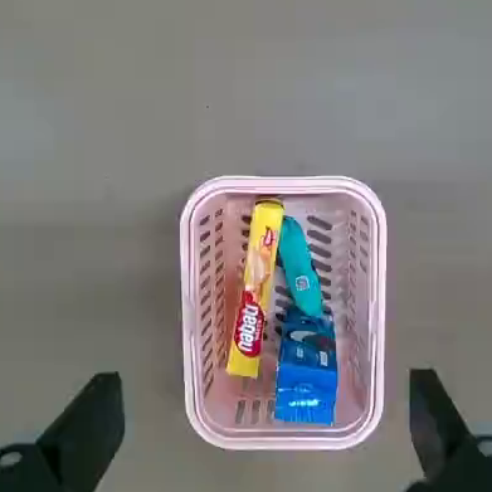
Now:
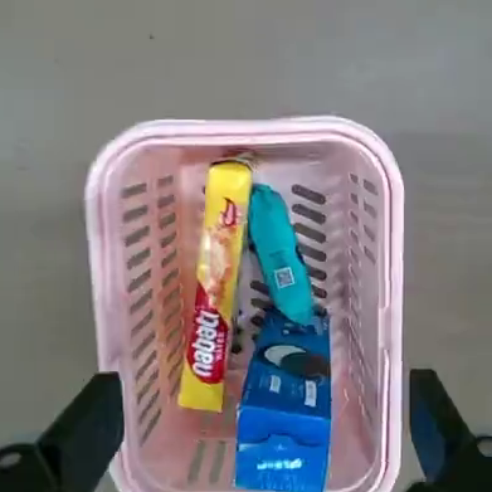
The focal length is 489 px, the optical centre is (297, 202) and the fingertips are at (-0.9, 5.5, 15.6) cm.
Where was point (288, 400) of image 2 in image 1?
[309, 361]
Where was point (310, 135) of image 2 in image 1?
[325, 188]
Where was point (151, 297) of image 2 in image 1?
[210, 294]
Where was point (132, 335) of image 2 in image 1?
[201, 320]
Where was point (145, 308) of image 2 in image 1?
[207, 302]
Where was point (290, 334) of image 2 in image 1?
[306, 323]
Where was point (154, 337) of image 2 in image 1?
[211, 323]
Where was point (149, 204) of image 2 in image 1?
[211, 229]
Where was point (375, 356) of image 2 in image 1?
[367, 337]
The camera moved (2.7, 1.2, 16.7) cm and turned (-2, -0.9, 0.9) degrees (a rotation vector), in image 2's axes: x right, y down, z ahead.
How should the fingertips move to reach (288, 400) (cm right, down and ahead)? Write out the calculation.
Same point in image 1: (309, 361)
Lens distortion: small
Corrected for the turn = (309, 361) rotated by (2, 0.9, -0.9) degrees = (319, 342)
Parallax in y = 342 − 400 = -58 px
Pixels from centre = 342 − 202 = 140 px
Depth = (focal length × move down − pixels from centre × move ahead) ÷ parallax = (489 × 1.2 − 140 × 16.7) ÷ (-58) = (586.8 − 2338) ÷ (-58) = -1751.2 ÷ (-58) = 30.2 cm
Right of the camera = (x − centre x) × depth ÷ focal length = (288 − 297) × 30.2 ÷ 489 = -0.6 cm
Down from the camera = (y − centre y) × depth ÷ focal length = (400 − 202) × 30.2 ÷ 489 = 12.2 cm
Offset = (right, down, depth) − fingertips = (-0.6, 12.2, 30.2) − (-0.9, 5.5, 15.6) = (0.3, 6.7, 14.6) cm
Between the fingers? no
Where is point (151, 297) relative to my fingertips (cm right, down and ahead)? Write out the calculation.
Same point in image 1: (210, 294)
Lens distortion: small
Corrected for the turn = (210, 294) rotated by (2, 0.9, -0.9) degrees = (220, 277)
Parallax in x = 220 − 151 = 69 px
Pixels from centre = 220 − 297 = -77 px
Depth = (focal length × move right − pixels from centre × move ahead) ÷ parallax = (489 × 2.7 − (-77) × 16.7) ÷ 69 = (1320.3 − (-1285.9)) ÷ 69 = 2606.2 ÷ 69 = 37.8 cm
Right of the camera = (x − centre x) × depth ÷ focal length = (151 − 297) × 37.8 ÷ 489 = -11.3 cm
Down from the camera = (y − centre y) × depth ÷ focal length = (297 − 202) × 37.8 ÷ 489 = 7.3 cm
Offset = (right, down, depth) − fingertips = (-11.3, 7.3, 37.8) − (-0.9, 5.5, 15.6) = (-10.4, 1.8, 22.2) cm
Between the fingers? no
